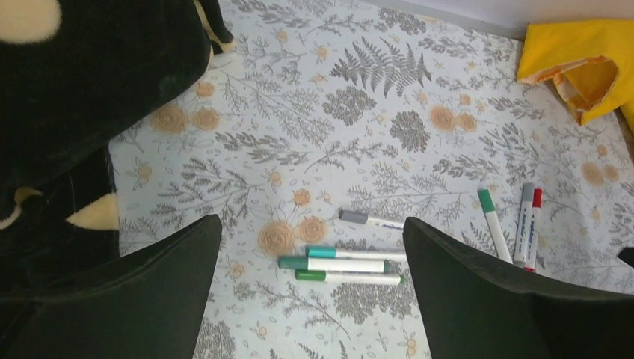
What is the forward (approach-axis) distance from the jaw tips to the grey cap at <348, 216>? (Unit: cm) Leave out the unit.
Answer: 12.6
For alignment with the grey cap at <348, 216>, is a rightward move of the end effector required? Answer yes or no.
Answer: Yes
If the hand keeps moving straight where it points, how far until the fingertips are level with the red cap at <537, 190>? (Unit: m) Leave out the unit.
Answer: 0.199
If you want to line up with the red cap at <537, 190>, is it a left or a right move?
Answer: right
